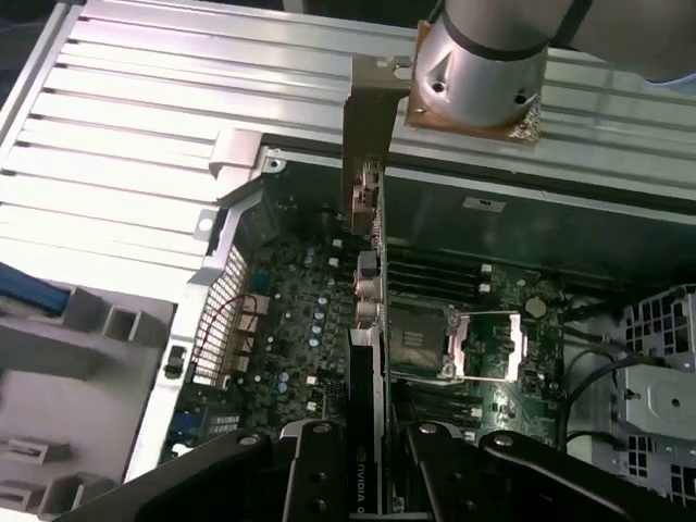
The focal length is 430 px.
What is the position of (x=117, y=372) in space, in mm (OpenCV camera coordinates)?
(-225, 105, 417)

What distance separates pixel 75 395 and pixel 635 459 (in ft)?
1.706

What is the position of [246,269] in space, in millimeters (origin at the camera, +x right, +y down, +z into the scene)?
(-93, 3, 396)

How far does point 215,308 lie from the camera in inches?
12.98

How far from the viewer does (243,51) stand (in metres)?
0.557

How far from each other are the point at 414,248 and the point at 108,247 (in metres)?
0.332

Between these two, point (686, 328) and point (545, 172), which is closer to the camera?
point (686, 328)

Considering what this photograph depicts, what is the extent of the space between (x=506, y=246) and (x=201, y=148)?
1.178ft

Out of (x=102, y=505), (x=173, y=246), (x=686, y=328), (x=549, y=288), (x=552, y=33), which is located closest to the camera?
(x=102, y=505)

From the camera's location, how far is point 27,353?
337 millimetres

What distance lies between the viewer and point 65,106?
528 mm

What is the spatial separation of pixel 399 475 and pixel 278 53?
0.560 meters

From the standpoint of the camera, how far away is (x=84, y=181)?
0.494 m

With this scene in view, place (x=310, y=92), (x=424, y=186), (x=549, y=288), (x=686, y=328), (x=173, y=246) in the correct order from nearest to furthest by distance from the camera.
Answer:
(x=424, y=186), (x=686, y=328), (x=549, y=288), (x=173, y=246), (x=310, y=92)

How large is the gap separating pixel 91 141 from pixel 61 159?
4.0 cm

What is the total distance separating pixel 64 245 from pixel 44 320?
0.110 metres

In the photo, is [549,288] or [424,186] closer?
[424,186]

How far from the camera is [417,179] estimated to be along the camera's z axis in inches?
11.69

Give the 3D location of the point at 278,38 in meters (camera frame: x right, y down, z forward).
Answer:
(-0.090, -0.302, 0.564)

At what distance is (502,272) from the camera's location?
1.409 feet

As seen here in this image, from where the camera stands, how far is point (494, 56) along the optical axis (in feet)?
1.386

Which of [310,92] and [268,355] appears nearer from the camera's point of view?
[268,355]

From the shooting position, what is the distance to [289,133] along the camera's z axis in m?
0.511
